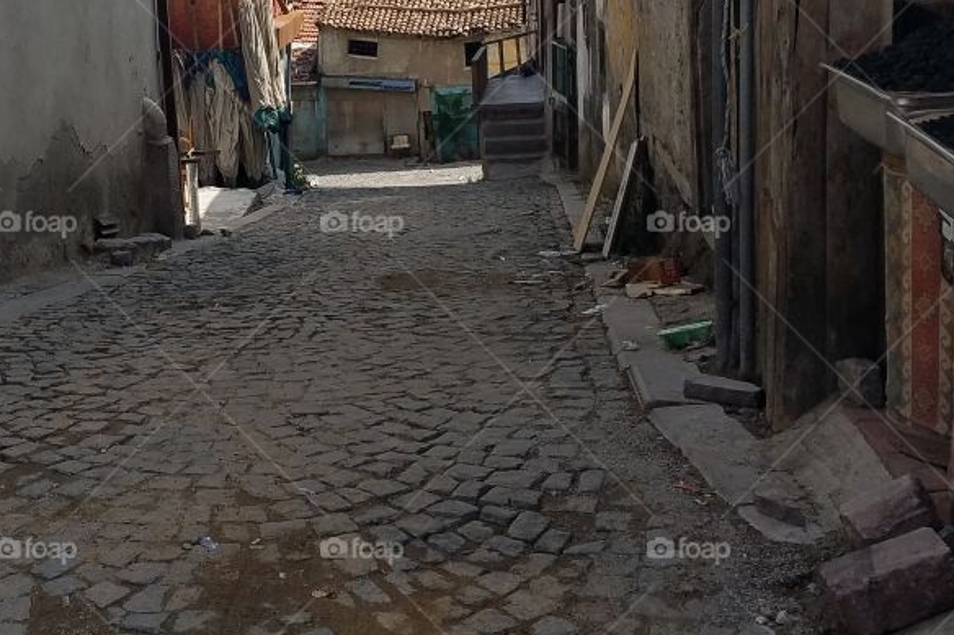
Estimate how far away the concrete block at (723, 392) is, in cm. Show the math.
Edges: (683, 383), (764, 401)
True span ≈ 33.2 cm
Span in pixels = sqrt((764 - 683)^2 + (401 - 383)^2) = 83 px
Focal length ≈ 1410 px
Distance = focal length * true span / span in pixels = 1410 * 33.2 / 83 = 564.0 cm
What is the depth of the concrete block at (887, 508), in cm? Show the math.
Edges: (841, 527), (929, 496)
True span ≈ 26.5 cm
Span in pixels = sqrt((929 - 841)^2 + (527 - 496)^2) = 93 px
Distance = focal length * true span / span in pixels = 1410 * 26.5 / 93 = 401.8 cm
